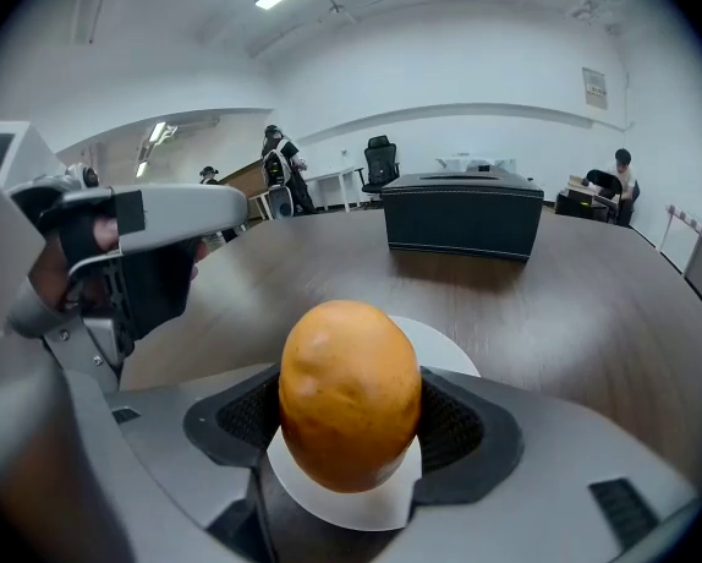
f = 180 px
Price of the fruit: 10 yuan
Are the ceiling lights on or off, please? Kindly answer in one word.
On
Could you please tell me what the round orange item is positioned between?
It is between the two dark pads of the gripper.
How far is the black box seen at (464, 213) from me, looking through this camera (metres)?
0.21 m.
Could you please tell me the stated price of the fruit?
10 yuan
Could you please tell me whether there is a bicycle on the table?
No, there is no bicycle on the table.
